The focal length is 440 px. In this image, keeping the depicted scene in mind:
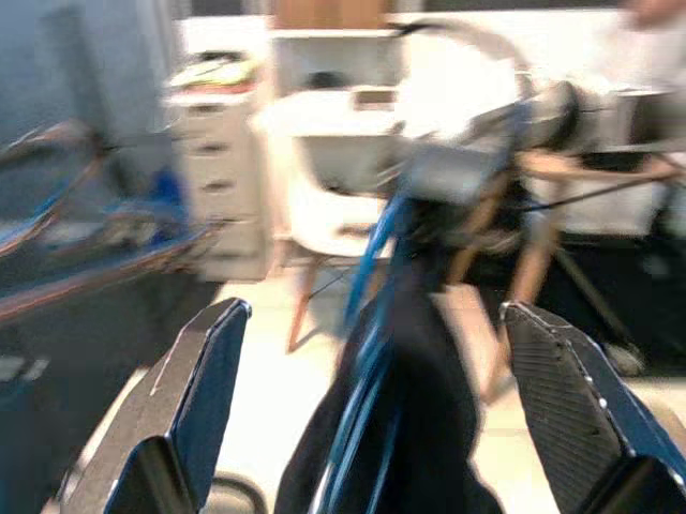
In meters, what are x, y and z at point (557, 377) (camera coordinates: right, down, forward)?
(0.040, 0.023, 0.084)

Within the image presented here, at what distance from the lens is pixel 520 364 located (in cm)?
10.2

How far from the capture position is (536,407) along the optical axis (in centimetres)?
9.3

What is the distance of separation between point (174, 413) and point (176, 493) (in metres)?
0.013

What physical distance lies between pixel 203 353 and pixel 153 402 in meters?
0.012

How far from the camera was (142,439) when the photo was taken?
0.066 metres

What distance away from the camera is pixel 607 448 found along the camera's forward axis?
0.226ft

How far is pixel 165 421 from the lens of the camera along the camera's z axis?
0.221ft

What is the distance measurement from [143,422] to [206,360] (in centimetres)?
1.5

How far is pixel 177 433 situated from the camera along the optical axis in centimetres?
6.7

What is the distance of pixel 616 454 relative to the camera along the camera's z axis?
0.067 m

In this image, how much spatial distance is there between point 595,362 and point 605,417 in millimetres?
13

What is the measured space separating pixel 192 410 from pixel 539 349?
6.9 cm

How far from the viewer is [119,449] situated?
0.065 meters

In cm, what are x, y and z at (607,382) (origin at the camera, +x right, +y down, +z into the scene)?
(4.5, 2.2, 7.6)

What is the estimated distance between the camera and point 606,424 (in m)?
0.069

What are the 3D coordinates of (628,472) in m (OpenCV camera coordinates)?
(0.042, 0.033, 0.066)
